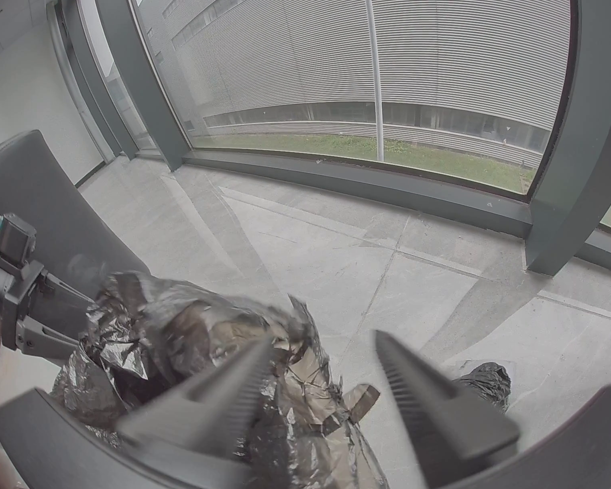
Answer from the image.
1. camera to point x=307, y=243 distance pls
roughly 44.3 centimeters
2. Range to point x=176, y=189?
roughly 81.6 centimeters
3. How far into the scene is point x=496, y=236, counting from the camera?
roughly 32.3 centimeters
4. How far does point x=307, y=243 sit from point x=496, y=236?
roughly 40.1 centimeters
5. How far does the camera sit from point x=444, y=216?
roughly 38.8 centimeters
